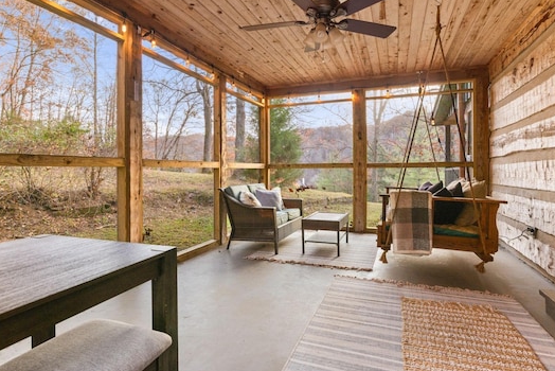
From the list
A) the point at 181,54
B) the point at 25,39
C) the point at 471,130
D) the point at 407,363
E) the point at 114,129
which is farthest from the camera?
the point at 471,130

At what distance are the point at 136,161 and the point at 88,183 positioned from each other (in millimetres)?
501

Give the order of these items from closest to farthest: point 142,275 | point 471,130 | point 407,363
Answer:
point 142,275, point 407,363, point 471,130

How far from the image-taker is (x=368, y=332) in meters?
2.21

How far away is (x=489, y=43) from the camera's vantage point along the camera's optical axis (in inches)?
168

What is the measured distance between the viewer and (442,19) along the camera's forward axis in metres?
3.54

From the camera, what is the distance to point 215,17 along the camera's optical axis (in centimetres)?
337

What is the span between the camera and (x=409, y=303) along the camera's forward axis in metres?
2.67

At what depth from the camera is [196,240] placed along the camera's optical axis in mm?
4547

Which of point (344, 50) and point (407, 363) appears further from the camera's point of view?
point (344, 50)

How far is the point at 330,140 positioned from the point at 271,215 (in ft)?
8.55

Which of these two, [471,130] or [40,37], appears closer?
[40,37]

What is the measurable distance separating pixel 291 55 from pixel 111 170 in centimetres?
297

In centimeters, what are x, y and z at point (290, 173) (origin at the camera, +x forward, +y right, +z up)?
(644, 27, 27)

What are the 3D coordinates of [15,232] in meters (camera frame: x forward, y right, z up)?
(2.46, -2.13, -0.38)

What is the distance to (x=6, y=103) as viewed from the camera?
2.28 metres

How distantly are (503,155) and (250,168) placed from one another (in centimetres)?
402

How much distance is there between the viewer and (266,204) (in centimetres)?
485

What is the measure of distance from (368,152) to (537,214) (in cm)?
271

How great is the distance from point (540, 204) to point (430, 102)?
2799 millimetres

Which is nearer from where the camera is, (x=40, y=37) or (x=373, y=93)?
(x=40, y=37)

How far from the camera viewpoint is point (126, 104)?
313cm

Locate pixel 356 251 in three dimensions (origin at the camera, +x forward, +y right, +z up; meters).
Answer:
(4.33, 1.09, -0.91)
